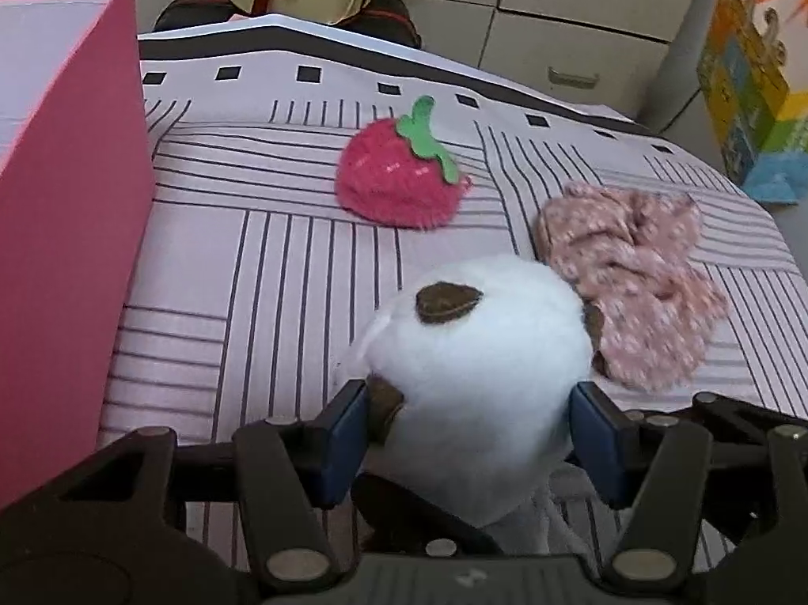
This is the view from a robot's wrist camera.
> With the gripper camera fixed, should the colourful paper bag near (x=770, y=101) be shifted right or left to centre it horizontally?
left
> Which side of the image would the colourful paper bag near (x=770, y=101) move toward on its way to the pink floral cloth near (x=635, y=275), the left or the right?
left
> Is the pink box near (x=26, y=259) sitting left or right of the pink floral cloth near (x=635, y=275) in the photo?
left
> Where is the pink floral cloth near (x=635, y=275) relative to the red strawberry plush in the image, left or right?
right
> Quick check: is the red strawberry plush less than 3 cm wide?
no
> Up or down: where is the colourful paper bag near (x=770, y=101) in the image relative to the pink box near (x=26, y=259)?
up
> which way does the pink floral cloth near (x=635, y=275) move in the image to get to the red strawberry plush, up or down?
up
